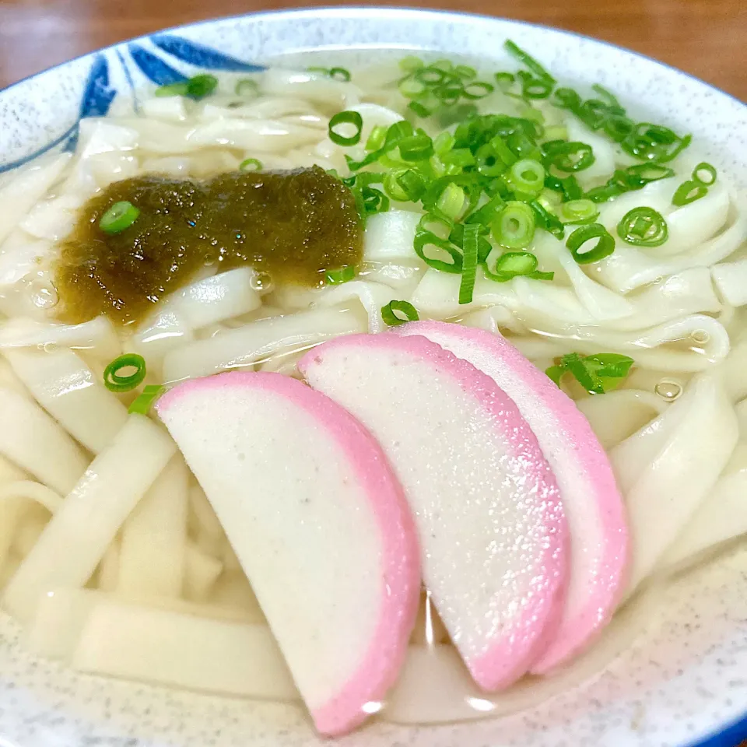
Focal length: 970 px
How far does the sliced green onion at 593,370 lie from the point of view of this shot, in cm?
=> The depth is 16.9 cm.
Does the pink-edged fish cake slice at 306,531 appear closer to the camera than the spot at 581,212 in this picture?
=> yep
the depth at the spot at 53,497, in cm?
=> Around 15.6 cm.
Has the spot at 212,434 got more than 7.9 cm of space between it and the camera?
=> yep
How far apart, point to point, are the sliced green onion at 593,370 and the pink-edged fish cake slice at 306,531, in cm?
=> They're about 6.0 cm apart.
